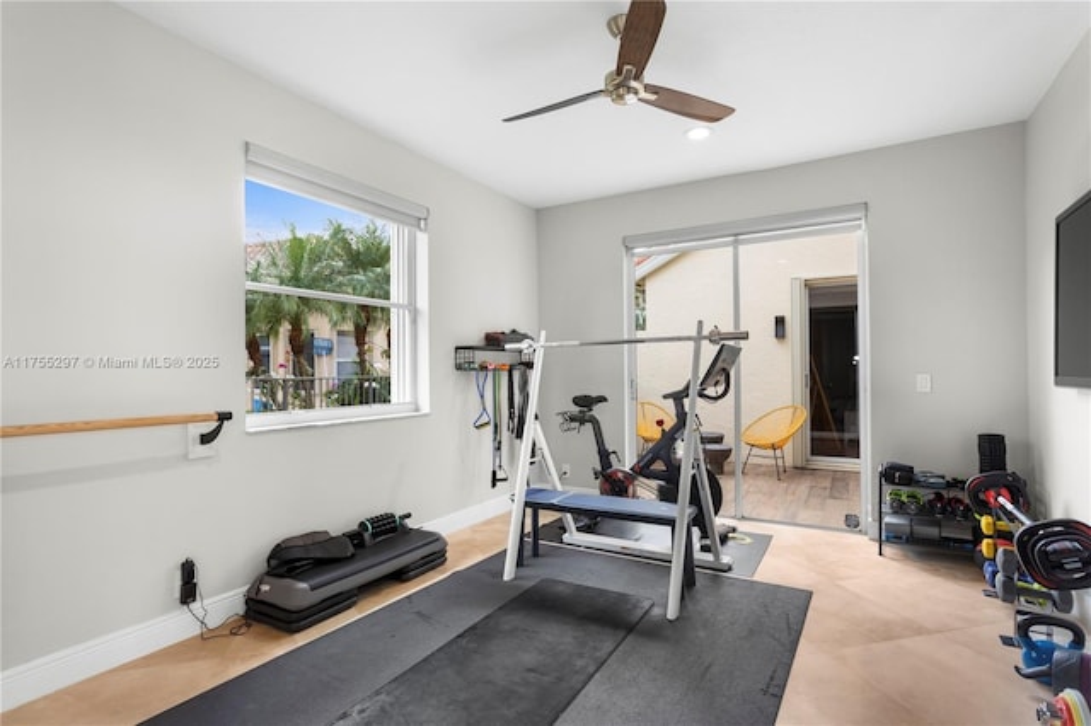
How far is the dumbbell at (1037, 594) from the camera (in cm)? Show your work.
Opposite edges: (994, 586), (1073, 607)
True size ≈ 36.9 cm
Size in pixels = √((1073 − 994)² + (607 − 586)²) = 82 px
Focal length ≈ 550 px
Depth = focal length × true size ÷ size in pixels = 550 × 36.9 ÷ 82 = 247.5 cm
